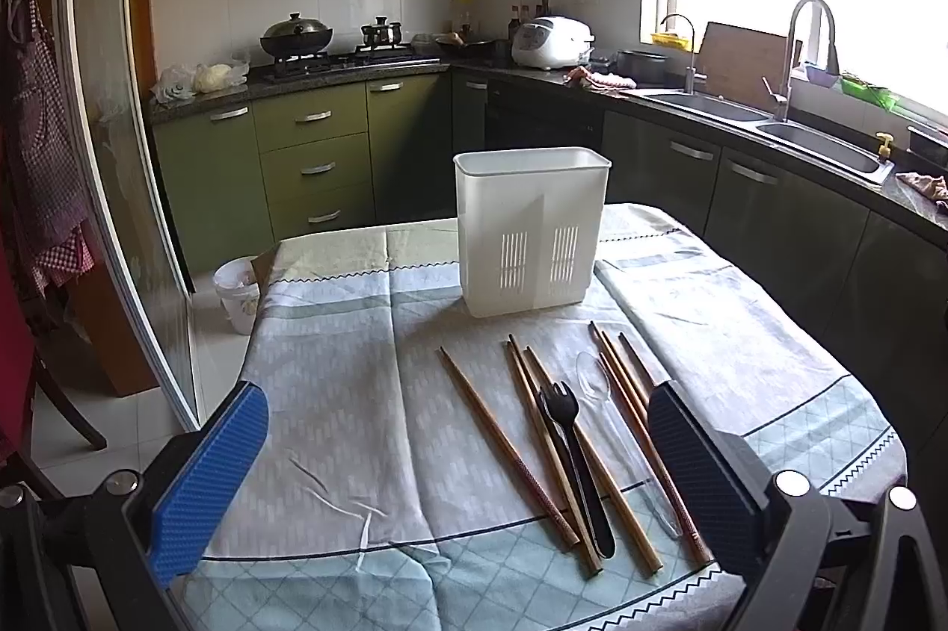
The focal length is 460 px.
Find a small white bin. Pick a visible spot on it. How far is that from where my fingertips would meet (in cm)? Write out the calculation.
Where the fingertips would meet: pixel (455, 379), depth ≈ 13.1 cm
Small white bin: pixel (528, 210), depth ≈ 41.2 cm
Forward = object depth − fingertip depth = 41.2 − 13.1 = 28.1 cm
Right of the fingertips ≈ 6.6 cm
Down from the fingertips ≈ -7.9 cm
Total distance = √(forward² + right² + down²) = √(28.1² + 6.6² + (-7.9)²) = 29.9 cm
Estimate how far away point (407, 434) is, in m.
0.34
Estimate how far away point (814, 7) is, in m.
1.00
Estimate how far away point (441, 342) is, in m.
0.44
